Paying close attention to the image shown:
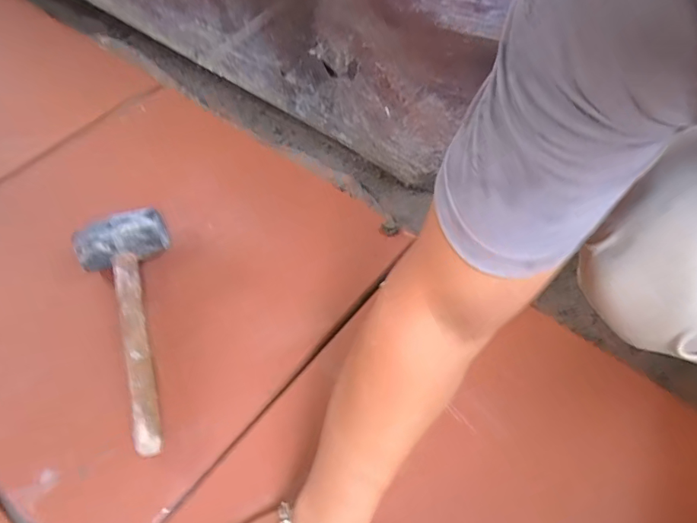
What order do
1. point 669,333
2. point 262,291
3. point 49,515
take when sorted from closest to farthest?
point 669,333 → point 49,515 → point 262,291

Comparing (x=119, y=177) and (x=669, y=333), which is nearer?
(x=669, y=333)

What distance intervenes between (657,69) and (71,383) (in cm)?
57.7

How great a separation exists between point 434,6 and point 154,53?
61.4cm

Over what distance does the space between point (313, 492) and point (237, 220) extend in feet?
1.253

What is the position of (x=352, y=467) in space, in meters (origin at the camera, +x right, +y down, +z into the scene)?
(0.003, 0.151, 0.351)

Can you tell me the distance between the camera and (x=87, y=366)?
0.532m

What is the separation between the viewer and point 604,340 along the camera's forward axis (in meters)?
0.573

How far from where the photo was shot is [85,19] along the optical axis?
1.093 metres

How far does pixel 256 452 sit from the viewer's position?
46.3 cm

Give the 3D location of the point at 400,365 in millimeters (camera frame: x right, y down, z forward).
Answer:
(35, 70, 323)

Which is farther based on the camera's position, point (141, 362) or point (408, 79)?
point (408, 79)

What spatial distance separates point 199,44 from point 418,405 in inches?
25.66

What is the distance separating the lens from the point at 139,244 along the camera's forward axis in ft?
1.837

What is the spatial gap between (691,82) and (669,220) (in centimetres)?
11.4

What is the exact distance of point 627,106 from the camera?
0.610 ft

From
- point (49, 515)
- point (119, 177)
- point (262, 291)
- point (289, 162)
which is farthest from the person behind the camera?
point (289, 162)

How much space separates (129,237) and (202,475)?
10.88 inches

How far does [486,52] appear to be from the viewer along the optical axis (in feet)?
1.637

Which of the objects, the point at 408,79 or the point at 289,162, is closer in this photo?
the point at 408,79

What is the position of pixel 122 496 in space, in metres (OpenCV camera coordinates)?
(-0.211, 0.220, 0.445)

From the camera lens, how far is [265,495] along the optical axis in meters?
0.444

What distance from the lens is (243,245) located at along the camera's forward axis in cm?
62.2
